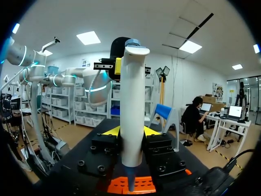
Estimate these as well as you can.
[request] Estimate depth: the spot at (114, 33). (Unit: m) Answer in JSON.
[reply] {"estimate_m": 1.83}
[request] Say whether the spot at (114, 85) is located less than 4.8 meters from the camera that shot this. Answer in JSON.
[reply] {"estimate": true}
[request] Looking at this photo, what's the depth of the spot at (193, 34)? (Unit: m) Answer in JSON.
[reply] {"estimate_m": 1.26}
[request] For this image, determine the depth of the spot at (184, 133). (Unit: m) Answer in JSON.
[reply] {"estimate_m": 2.09}
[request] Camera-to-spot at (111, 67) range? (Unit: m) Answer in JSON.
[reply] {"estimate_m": 0.18}
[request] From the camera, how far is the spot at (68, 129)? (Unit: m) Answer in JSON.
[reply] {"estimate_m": 1.82}
